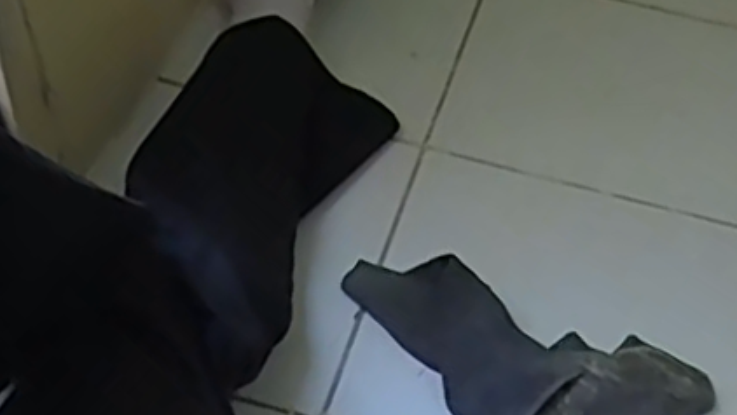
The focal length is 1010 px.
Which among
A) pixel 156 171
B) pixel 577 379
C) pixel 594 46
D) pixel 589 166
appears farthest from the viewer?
pixel 594 46

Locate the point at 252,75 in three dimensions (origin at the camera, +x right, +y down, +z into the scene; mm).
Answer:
(-98, -111, 863)

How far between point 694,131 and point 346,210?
357mm

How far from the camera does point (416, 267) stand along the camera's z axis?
80.8cm

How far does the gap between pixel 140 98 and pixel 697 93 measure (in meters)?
0.536

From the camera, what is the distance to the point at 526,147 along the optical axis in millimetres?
927

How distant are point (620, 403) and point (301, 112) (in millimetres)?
363

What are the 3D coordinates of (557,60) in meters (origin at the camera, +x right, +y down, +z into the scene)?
(0.191, -0.148, 1.012)

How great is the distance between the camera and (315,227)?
0.825 metres

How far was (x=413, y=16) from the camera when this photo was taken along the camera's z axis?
100.6cm

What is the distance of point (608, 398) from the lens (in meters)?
0.711

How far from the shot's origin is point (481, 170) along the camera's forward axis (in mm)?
901

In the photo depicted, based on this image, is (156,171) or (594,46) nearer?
(156,171)

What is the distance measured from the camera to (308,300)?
783 millimetres

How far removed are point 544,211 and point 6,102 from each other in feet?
1.441

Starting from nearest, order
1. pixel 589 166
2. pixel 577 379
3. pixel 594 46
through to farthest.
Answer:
pixel 577 379 < pixel 589 166 < pixel 594 46

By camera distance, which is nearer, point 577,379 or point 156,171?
point 577,379

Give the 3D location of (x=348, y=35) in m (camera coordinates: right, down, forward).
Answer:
(-0.019, -0.161, 0.956)

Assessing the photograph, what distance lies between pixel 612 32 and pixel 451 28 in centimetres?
17.5

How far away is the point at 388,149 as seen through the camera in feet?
2.944

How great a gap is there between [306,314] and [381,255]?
85 millimetres

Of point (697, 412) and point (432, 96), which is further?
point (432, 96)

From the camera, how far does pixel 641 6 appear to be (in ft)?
3.531
